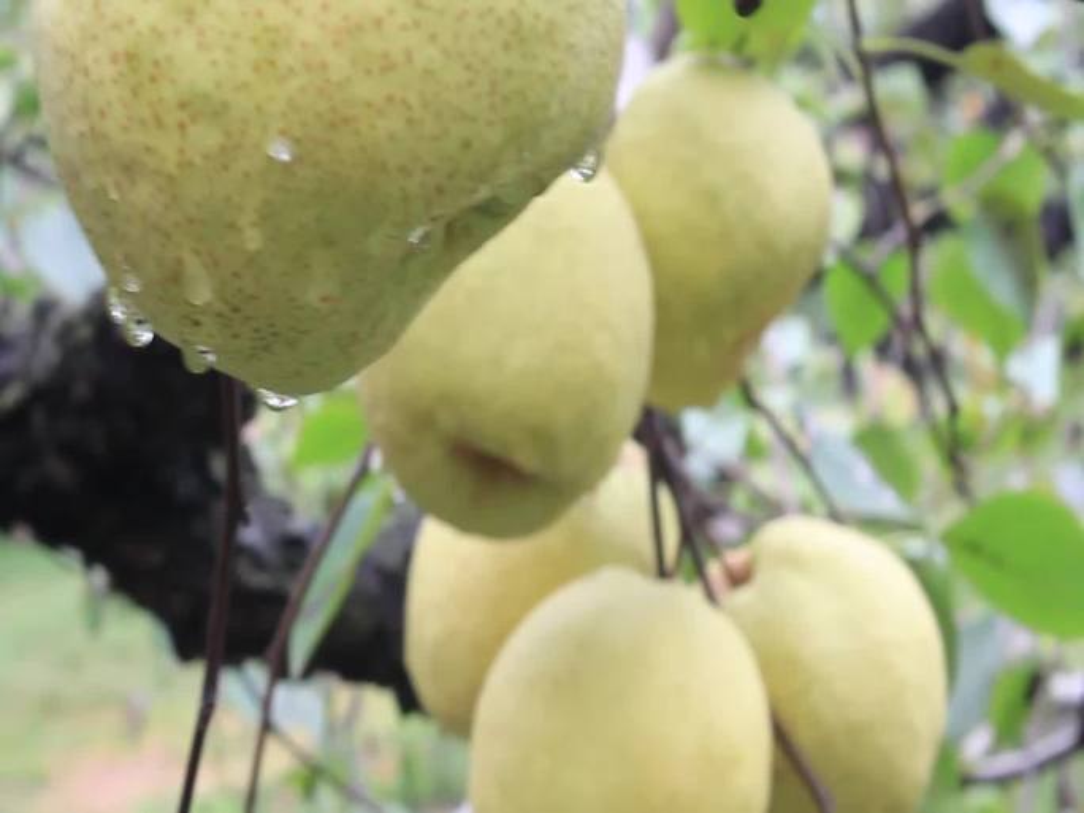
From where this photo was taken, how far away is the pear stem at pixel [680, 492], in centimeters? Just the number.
61.5
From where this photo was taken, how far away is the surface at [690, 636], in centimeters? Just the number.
56.5
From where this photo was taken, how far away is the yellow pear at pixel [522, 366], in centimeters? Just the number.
52.1
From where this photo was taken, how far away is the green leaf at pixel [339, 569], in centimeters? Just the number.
65.1
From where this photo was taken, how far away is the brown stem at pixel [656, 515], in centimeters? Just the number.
60.7
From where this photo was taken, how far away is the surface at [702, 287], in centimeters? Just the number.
57.3
